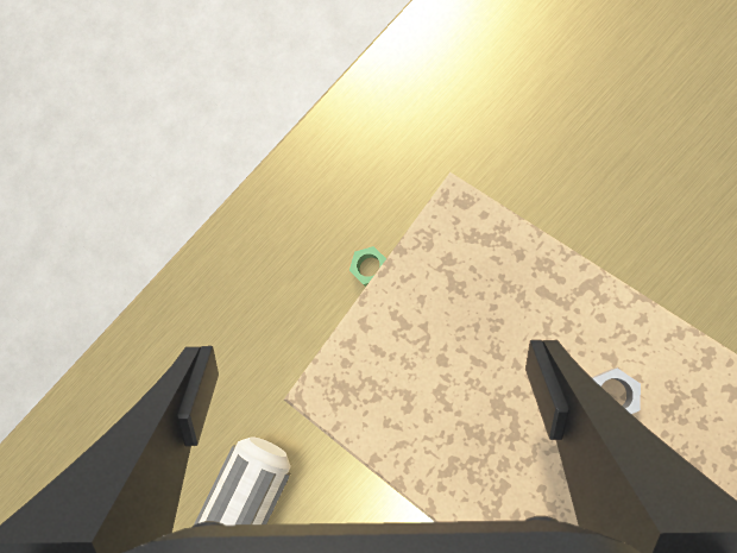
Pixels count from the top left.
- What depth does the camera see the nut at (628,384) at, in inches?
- 5.0 in or so.
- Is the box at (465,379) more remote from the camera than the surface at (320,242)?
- No
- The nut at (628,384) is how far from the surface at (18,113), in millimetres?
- Roughly 1491 mm.
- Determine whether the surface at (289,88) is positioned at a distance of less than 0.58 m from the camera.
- No
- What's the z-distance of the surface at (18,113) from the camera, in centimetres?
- I'd estimate 130.0 cm.
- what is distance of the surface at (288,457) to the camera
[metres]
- 0.215 m, roughly.
